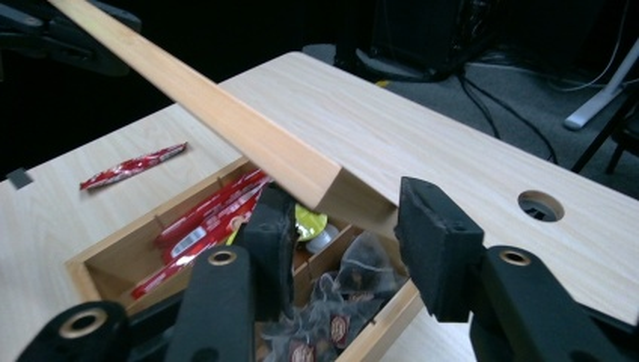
Measured from the camera, the closer of the point at (475, 201) and the lid @ (226, 121) is the lid @ (226, 121).
Out of the point at (434, 17) and the point at (526, 190), closest to the camera is the point at (526, 190).
Measured point to point, the lid @ (226, 121) and the point at (475, 201) are 378 mm apart.
Measured from the camera, the point at (300, 196) is 77 mm away.
Relative to the camera, the point at (457, 21) is deeper than the point at (174, 27) by 578 mm.
The range from the camera to the point at (330, 346) is 239 mm.
A string stretched from the point at (330, 346) to the point at (526, 190) would measure 323 mm.
